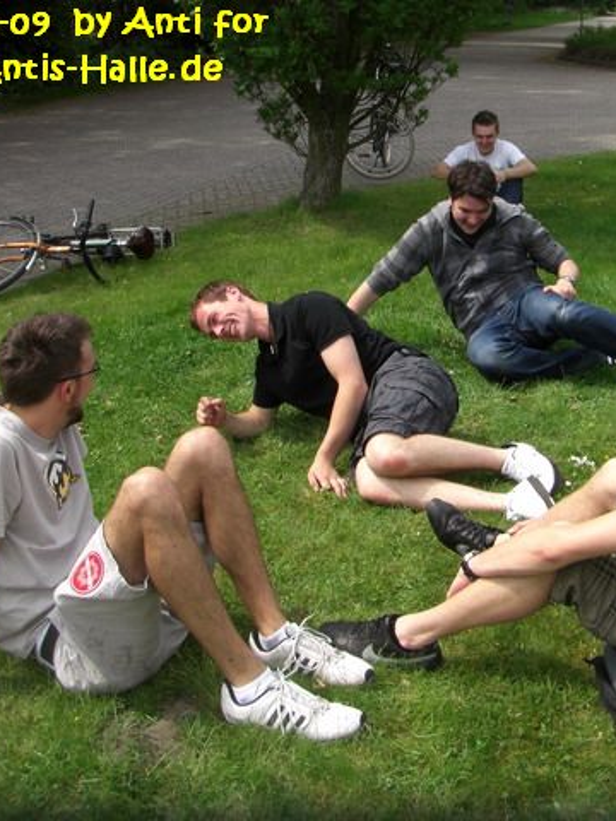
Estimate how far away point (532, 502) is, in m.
3.592
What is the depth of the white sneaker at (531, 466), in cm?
385.6
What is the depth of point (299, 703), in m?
2.512
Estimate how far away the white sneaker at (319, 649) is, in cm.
276.6
